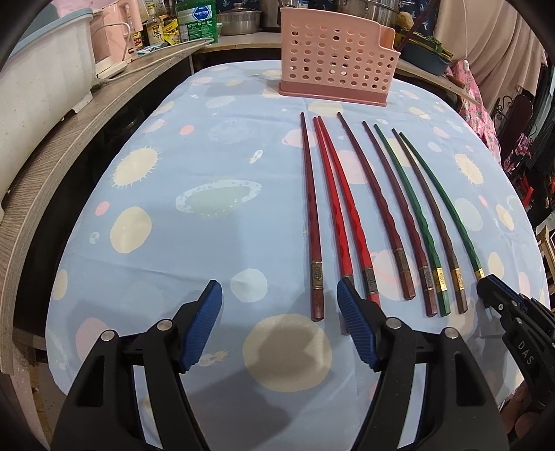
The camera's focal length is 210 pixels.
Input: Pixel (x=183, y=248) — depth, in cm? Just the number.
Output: 15.0
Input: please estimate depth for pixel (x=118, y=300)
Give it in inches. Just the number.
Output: 4.9
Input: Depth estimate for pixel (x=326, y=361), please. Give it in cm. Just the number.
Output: 11.0
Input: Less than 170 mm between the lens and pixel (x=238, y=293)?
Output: Yes.
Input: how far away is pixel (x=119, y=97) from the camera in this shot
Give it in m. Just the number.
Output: 0.195
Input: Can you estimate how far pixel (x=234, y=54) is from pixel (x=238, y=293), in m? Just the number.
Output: 0.679
